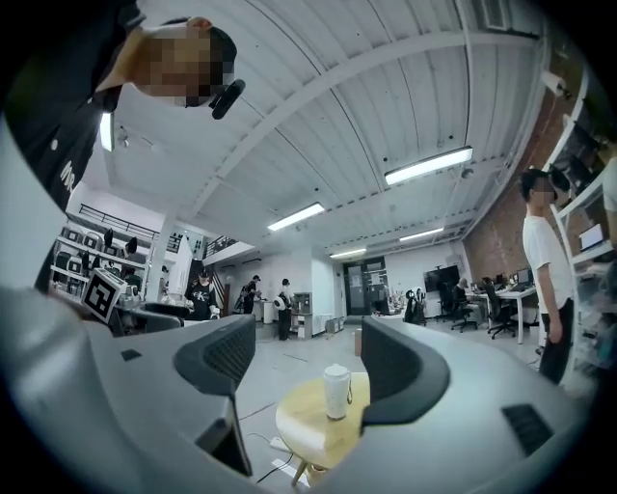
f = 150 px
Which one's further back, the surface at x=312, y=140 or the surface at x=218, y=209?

It would be the surface at x=218, y=209.

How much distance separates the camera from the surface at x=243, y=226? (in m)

Estimated at 3.71 metres.

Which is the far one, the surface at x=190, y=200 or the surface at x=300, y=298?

I think the surface at x=300, y=298.

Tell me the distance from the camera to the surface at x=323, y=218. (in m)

It's 3.23 metres away.

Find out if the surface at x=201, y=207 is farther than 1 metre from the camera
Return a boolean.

true

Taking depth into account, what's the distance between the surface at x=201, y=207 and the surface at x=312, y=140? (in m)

Around 2.73 metres.

